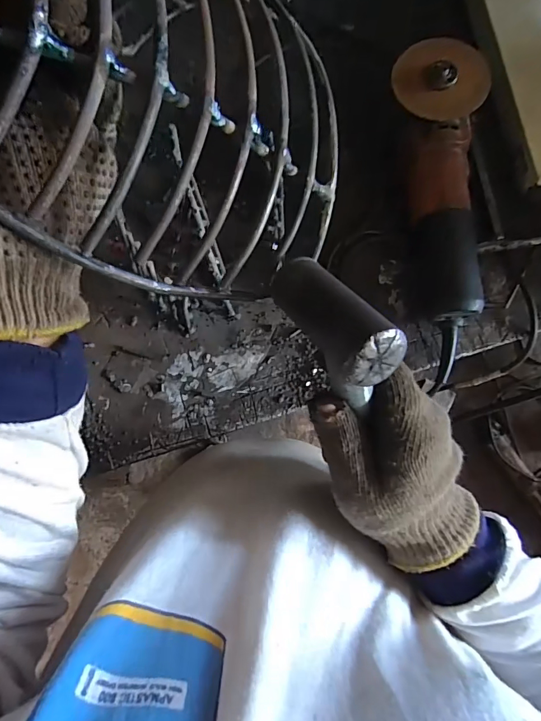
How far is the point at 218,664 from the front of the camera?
18.2cm

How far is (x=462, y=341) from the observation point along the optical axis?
459 millimetres

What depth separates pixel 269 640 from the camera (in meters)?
0.188

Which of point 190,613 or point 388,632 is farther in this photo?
point 388,632

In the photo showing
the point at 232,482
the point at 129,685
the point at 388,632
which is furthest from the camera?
the point at 232,482

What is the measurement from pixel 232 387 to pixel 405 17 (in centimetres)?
50.1

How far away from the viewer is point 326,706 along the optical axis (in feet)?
0.603

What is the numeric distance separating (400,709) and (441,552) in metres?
0.096

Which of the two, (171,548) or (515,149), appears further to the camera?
(515,149)

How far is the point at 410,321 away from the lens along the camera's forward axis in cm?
46.2

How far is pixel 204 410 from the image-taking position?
0.429 metres

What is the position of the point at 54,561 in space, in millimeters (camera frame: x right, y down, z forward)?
(-128, 119, 247)

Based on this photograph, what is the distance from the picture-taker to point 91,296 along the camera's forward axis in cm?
45.1

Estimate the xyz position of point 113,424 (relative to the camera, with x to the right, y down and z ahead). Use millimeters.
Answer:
(-159, 64, 422)

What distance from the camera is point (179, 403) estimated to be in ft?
1.408

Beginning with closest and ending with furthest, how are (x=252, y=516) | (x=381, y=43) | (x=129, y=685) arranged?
1. (x=129, y=685)
2. (x=252, y=516)
3. (x=381, y=43)

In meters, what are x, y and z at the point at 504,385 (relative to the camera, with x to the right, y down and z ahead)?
(0.755, 0.080, 1.344)

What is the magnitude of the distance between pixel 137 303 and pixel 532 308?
16.84 inches

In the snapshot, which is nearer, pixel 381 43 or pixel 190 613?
pixel 190 613

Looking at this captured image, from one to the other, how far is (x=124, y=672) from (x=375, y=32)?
26.19 inches

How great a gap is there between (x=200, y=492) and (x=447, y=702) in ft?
0.593

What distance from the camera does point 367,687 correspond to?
193 millimetres

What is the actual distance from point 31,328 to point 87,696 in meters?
0.150
